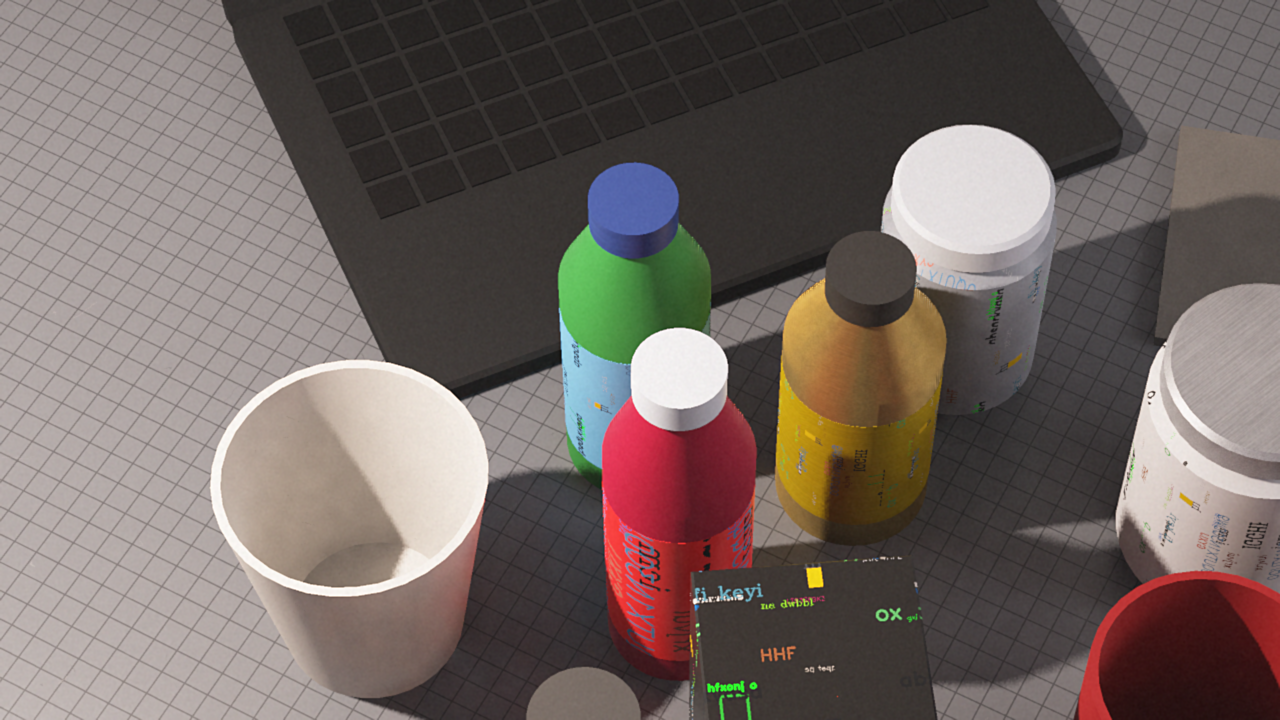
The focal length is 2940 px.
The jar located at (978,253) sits 1.009 m from the camera.
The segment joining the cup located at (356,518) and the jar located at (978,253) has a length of 0.240 m.
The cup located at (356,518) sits 1.051 m from the camera.
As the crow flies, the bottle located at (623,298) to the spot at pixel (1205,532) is 0.213 m.
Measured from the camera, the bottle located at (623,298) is 0.984 m away.
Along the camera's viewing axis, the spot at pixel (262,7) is 1.192 m out.
